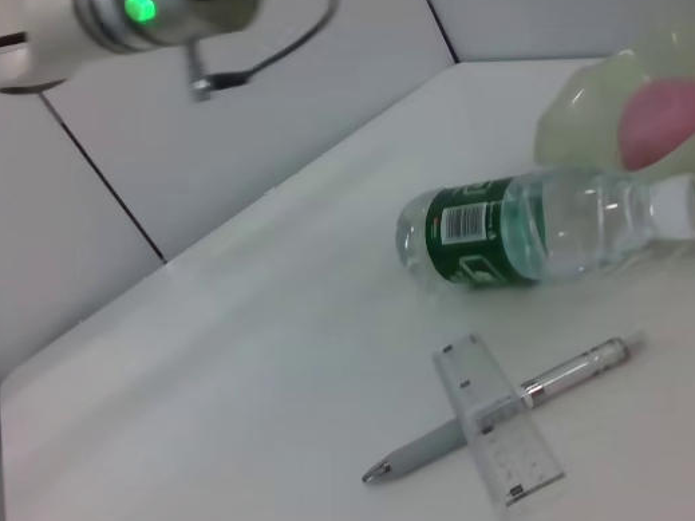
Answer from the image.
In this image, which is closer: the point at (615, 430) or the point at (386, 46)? Should be the point at (615, 430).
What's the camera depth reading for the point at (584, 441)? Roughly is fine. Looks like 35 cm.
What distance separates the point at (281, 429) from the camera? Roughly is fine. 48 cm.
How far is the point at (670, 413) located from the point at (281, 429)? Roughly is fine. I get 23 cm.
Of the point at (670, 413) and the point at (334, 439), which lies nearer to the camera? the point at (670, 413)
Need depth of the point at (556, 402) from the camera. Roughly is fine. Approximately 38 cm.
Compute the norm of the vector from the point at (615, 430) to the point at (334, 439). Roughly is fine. My estimate is 16 cm.
